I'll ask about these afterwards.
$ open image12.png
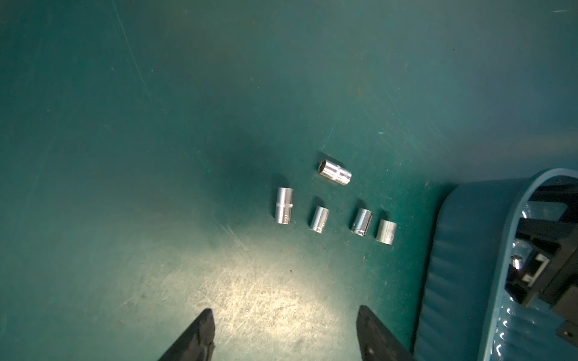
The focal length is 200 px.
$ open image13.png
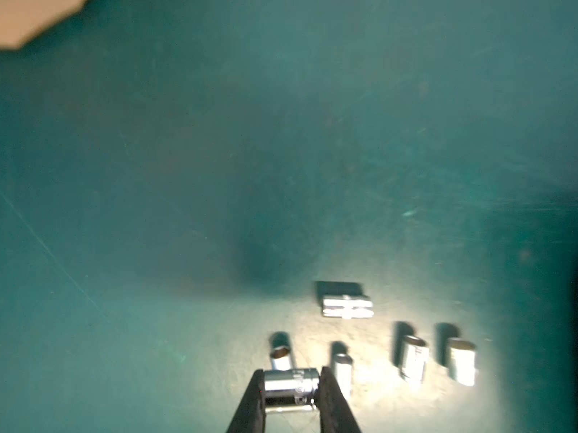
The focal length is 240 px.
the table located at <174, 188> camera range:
5.0 inches.
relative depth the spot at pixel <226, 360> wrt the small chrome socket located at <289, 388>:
2.1 inches.
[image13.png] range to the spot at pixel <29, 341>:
5.3 inches.
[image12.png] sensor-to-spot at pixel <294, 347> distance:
6.8 inches.
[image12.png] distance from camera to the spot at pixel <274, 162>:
6.0 inches.
